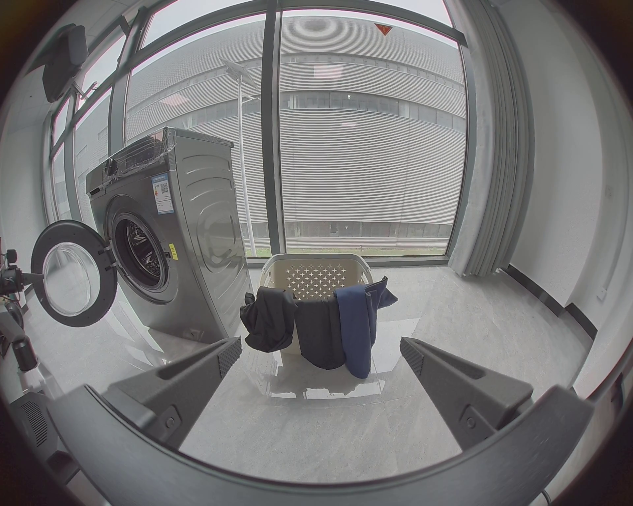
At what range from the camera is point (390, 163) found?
3.412 ft

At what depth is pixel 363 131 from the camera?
37.33 inches

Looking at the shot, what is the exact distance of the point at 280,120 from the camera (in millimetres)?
909

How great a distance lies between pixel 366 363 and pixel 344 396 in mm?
143

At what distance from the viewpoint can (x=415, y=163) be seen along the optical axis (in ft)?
3.388

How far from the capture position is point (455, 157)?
992mm

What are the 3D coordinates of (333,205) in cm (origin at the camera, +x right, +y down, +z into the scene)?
(12.0, -33.3, 116.8)

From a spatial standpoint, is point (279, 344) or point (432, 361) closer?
point (432, 361)

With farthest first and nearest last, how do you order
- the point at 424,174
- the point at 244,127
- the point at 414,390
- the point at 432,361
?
the point at 424,174
the point at 244,127
the point at 414,390
the point at 432,361

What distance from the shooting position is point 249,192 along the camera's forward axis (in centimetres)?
108.8

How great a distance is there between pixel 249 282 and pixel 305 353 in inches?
20.75

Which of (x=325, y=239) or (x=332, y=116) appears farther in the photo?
(x=325, y=239)

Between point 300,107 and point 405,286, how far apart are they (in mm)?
1348

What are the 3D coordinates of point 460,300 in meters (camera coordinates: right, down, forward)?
(0.917, 0.308, 0.870)

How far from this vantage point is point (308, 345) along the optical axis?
523mm

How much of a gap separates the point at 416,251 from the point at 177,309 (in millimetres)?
1645

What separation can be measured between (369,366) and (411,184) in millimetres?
1183

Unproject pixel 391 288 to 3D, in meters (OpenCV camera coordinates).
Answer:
(0.486, 0.230, 1.047)

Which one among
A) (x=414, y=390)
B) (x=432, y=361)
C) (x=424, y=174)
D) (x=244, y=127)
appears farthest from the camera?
(x=424, y=174)

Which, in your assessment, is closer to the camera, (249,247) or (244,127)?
(244,127)

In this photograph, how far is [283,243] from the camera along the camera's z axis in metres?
1.201

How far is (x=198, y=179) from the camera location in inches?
18.13

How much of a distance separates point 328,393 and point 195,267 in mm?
615
